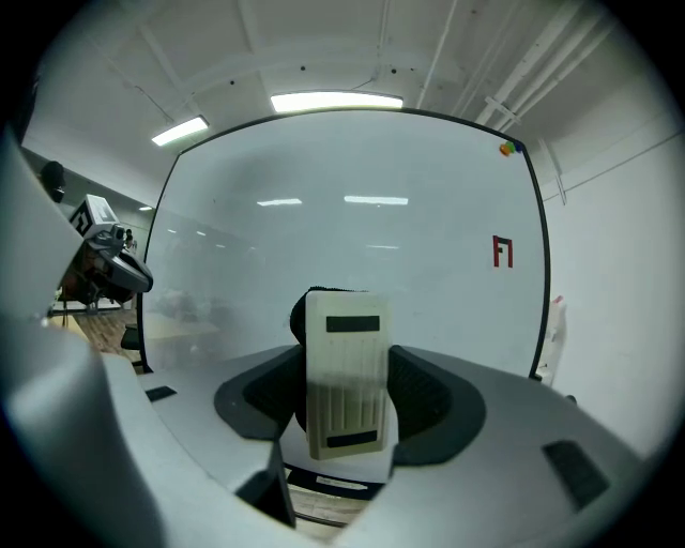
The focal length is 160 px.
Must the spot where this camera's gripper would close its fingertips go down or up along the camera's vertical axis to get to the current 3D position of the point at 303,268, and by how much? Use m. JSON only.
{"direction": "up", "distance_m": 0.054}

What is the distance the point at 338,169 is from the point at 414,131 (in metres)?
0.20

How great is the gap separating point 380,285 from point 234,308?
0.28 metres

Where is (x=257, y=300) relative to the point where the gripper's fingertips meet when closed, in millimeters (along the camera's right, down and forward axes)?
(-156, 6, 173)

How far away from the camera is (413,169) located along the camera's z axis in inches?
10.51

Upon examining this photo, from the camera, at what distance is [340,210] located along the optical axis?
0.28 meters

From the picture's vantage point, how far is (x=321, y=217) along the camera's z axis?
28.0 cm

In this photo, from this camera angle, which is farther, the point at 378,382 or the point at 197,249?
the point at 197,249

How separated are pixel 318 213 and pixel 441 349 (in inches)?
12.43

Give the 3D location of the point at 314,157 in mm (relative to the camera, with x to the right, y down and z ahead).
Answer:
(-63, -232, 298)

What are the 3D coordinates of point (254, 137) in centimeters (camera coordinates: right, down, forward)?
(-24.7, -36.0, 33.7)

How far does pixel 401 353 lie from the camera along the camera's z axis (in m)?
0.08

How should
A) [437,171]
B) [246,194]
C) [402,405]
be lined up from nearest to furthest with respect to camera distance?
[402,405]
[437,171]
[246,194]

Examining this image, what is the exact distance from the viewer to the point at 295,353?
0.260 ft

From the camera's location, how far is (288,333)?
265 millimetres

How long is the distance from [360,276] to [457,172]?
28.3 cm

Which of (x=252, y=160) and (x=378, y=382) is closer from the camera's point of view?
(x=378, y=382)

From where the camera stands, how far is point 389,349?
8.7 cm

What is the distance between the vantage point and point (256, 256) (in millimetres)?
289

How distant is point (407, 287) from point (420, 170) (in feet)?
0.73

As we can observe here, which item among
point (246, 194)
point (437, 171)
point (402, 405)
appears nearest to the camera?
point (402, 405)

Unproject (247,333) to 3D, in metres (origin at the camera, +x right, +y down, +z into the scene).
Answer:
(-0.187, 0.125, 0.275)

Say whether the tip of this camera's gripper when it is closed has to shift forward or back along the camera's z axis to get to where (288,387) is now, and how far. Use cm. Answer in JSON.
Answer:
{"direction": "back", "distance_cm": 3.4}

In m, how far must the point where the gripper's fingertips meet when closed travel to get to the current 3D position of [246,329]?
0.26

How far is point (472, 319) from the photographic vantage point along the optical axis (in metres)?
0.23

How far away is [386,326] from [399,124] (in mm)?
417
